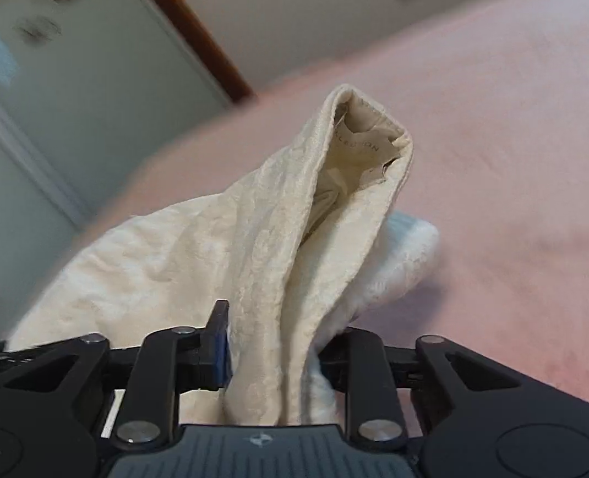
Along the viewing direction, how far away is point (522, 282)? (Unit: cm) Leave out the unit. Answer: 16.5
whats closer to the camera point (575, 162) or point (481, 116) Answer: point (575, 162)
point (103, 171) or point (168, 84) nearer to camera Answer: point (103, 171)
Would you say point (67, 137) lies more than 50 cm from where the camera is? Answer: yes
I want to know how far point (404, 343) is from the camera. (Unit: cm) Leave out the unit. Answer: 18.2
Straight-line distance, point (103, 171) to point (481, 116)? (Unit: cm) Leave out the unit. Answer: 106.8
